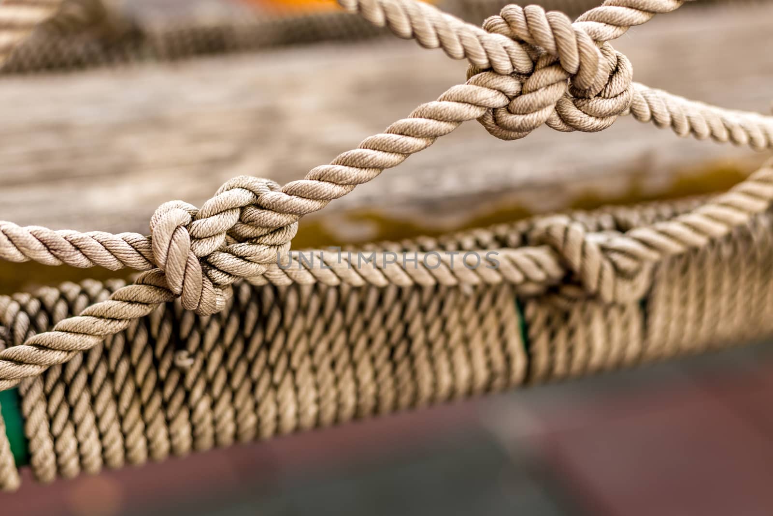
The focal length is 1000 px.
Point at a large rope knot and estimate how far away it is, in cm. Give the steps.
Location: (559, 77)
Opposite edges: (483, 27), (627, 110)
Span in the image = √((627 - 483)² + (110 - 27)²) = 166 px
Actual span ≈ 8.0 cm
Distance = focal length · actual span / span in the image = 1000 · 8.0 / 166 = 48.2 cm
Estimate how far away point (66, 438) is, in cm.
52.9
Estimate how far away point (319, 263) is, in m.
0.532
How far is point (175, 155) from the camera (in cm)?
69.6
